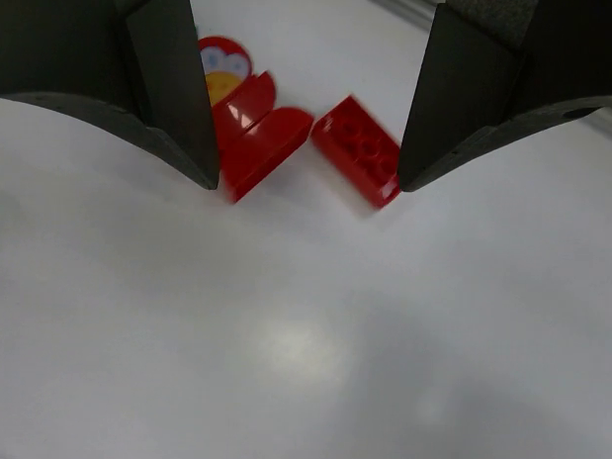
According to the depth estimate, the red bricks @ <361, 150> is 23.1 centimeters from the camera.
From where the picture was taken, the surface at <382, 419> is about 22.2 centimeters away.
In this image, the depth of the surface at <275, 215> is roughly 23.5 centimeters.
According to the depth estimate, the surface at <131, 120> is 7.9 centimeters from the camera.
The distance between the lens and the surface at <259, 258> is 22.8 centimeters.
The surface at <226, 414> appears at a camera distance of 20.8 centimeters.
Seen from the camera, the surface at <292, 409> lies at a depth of 21.5 centimeters.
